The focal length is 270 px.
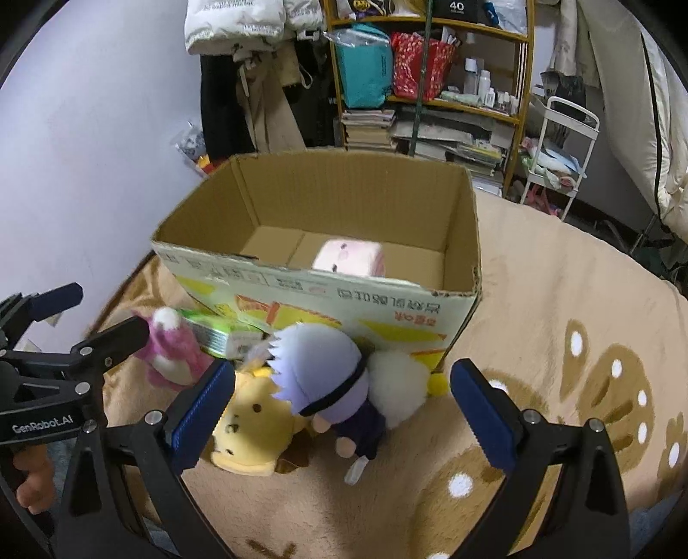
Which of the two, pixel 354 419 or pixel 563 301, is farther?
pixel 563 301

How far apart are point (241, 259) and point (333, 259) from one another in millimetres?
85

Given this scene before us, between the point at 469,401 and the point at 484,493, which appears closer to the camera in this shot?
the point at 469,401

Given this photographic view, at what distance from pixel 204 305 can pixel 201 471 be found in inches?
6.41

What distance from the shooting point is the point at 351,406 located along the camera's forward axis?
0.145 meters

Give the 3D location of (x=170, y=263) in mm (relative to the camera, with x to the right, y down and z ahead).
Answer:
(-142, -18, 185)

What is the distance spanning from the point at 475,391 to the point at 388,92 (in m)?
0.989

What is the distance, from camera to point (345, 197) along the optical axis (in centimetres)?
26.2

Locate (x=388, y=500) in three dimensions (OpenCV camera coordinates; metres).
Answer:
(0.035, 0.164, 0.151)

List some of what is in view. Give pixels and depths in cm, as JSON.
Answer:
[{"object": "cardboard box", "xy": [326, 301], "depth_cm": 15.7}, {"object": "blanket", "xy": [559, 326], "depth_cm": 21.4}]

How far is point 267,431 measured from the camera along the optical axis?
0.512 feet

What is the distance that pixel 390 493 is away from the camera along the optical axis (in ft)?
0.507

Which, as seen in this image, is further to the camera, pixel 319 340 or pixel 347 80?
pixel 347 80

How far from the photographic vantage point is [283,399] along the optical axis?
13.5cm

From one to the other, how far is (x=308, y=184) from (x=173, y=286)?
233 millimetres

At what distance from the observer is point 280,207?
0.980ft

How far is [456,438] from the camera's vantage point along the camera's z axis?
0.174 m

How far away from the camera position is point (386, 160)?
0.219 m
